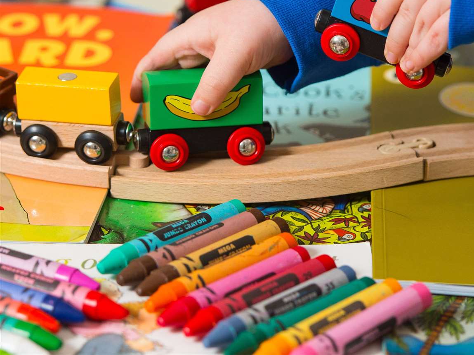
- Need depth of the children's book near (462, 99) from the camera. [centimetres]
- Approximately 77.1 centimetres.
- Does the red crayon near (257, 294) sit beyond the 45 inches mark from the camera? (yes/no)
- no
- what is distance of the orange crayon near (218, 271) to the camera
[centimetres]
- Maybe 53.4 centimetres.
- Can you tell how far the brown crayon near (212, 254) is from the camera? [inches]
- Estimated at 21.5 inches.
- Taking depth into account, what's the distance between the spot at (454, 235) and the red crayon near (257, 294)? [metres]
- Around 0.133 metres, point to point.
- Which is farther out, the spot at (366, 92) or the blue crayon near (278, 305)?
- The spot at (366, 92) is deeper.
